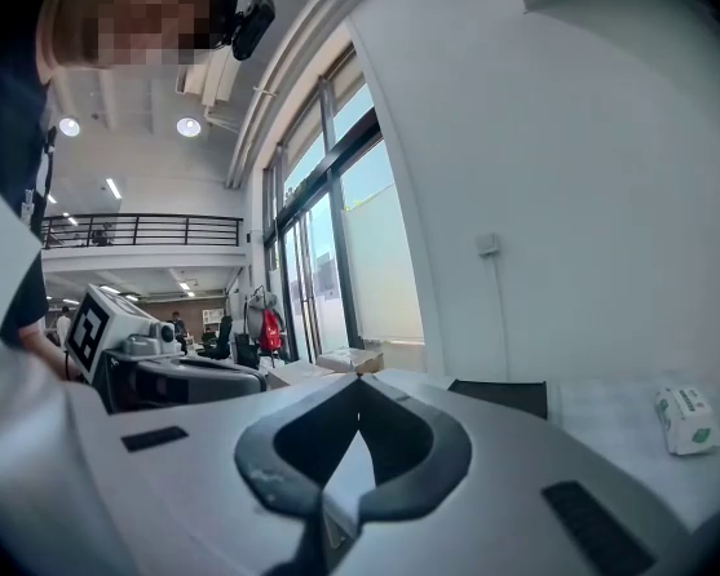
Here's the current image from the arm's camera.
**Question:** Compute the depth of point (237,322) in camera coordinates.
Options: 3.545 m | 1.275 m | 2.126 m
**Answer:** 3.545 m

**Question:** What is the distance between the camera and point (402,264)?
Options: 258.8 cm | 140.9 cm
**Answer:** 140.9 cm

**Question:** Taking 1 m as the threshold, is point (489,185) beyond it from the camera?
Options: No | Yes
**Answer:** No

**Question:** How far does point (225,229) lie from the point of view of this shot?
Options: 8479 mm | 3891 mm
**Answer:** 3891 mm

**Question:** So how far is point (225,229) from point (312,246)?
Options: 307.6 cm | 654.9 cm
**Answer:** 307.6 cm

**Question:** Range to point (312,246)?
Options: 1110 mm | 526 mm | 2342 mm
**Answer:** 2342 mm

